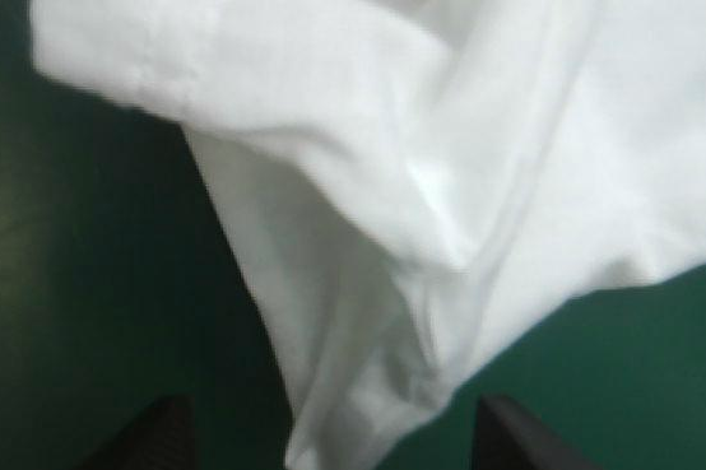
[INFO] the white T-shirt at [430, 171] lateral offset from jaws: 1.2 cm right
